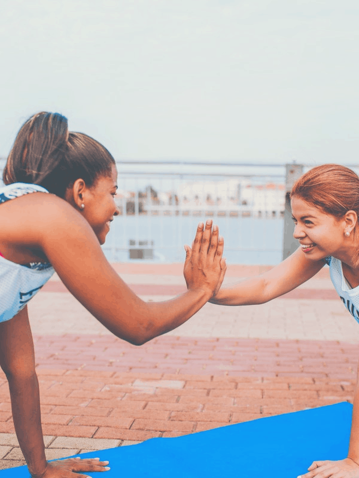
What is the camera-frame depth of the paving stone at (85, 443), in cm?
285.2
